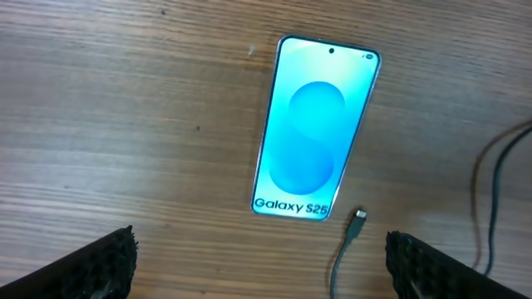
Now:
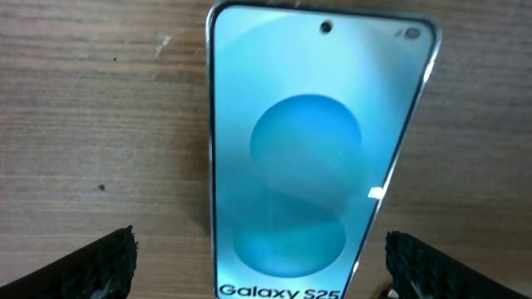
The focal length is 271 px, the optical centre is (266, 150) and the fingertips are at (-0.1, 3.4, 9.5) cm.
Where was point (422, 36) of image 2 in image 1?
[373, 58]
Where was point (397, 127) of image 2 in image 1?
[362, 102]
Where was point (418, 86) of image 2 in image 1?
[371, 82]
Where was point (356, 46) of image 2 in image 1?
[344, 60]
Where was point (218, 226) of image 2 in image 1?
[263, 155]
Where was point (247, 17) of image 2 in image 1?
[297, 43]
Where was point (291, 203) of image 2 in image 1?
[306, 141]
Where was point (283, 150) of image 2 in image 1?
[305, 109]
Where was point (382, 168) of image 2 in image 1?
[354, 125]
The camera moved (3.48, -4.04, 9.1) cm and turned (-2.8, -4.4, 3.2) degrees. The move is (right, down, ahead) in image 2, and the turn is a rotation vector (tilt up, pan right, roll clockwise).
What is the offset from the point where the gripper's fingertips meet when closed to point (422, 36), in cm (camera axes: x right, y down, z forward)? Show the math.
Match in image 1: (373, 58)
Lens distortion: small
With the camera's turn undone = (373, 58) rotated by (2.8, 4.4, -3.2) degrees = (394, 33)
Disparity in x = 394 − 422 = -28 px
Pixels from centre = 394 − 266 = 128 px
Depth = (focal length × move right − pixels from centre × move ahead) / disparity = (271 × 3.48 − 128 × 9.1) / (-28) = (943.08 − 1164.8) / (-28) = -221.72 / (-28) = 7.9 cm
Right of the camera = (x − centre x) × depth / focal length = (422 − 266) × 7.9 / 271 = 4.5 cm
Down from the camera = (y − centre y) × depth / focal length = (36 − 150) × 7.9 / 271 = -3.3 cm
Offset = (right, down, depth) − fingertips = (4.5, -3.3, 7.9) − (-0.1, 3.4, 9.5) = (4.6, -6.7, -1.6) cm
Would the fingertips close on that exact spot? no
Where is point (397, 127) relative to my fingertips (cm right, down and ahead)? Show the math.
Match in image 1: (362, 102)
Lens distortion: small
With the camera's turn undone = (362, 102) rotated by (2.8, 4.4, -3.2) degrees = (384, 80)
Disparity in y = 80 − 127 = -47 px
Pixels from centre = 80 − 150 = -70 px
Depth = (focal length × move down − pixels from centre × move ahead) / disparity = (271 × (-4.04) − (-70) × 9.1) / (-47) = (-1094.84 − (-637)) / (-47) = -457.84 / (-47) = 9.7 cm
Right of the camera = (x − centre x) × depth / focal length = (397 − 266) × 9.7 / 271 = 4.7 cm
Down from the camera = (y − centre y) × depth / focal length = (127 − 150) × 9.7 / 271 = -0.8 cm
Offset = (right, down, depth) − fingertips = (4.7, -0.8, 9.7) − (-0.1, 3.4, 9.5) = (4.8, -4.2, 0.2) cm
Would the fingertips close on that exact spot? no
